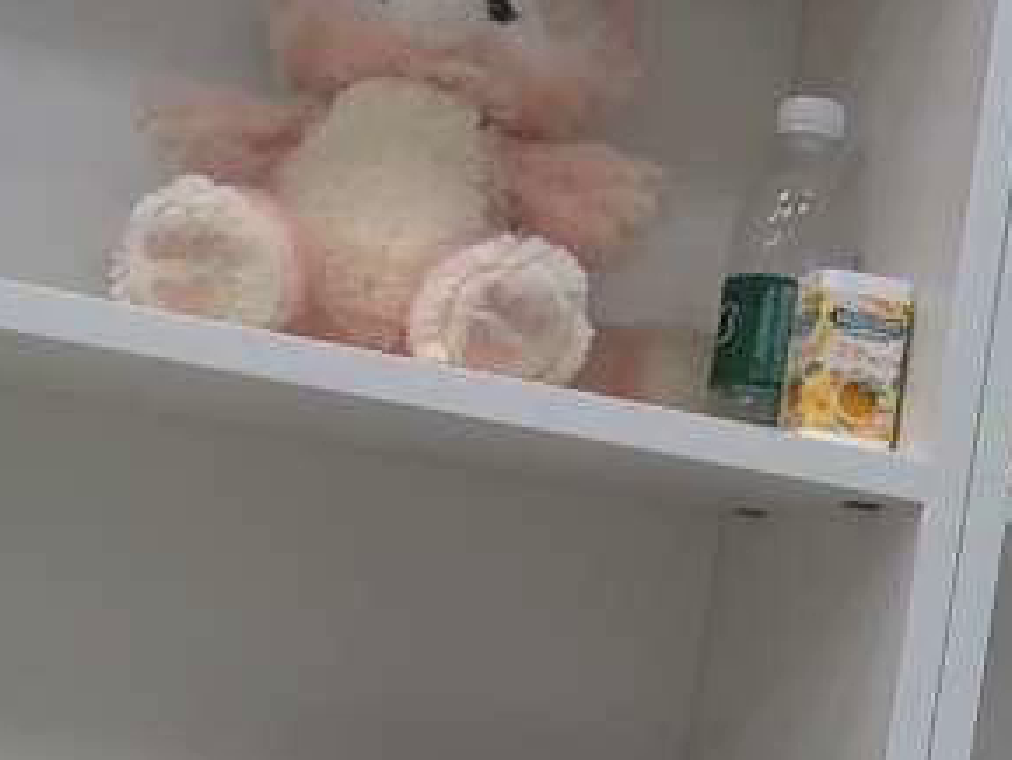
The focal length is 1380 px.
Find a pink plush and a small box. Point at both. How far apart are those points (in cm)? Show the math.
Pink plush: at (418, 208), depth ≈ 62.3 cm
Small box: at (845, 348), depth ≈ 59.0 cm
Difference in the image plane ≈ 19.8 cm
Depth difference = 62.3 − 59.0 = 3.3 cm
Straight-line distance = √(difference in the image plane² + depth difference²) = √(19.8² + 3.3²) = 20.1 cm
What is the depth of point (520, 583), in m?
0.77
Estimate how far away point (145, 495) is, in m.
0.74
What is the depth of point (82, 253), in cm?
73.3
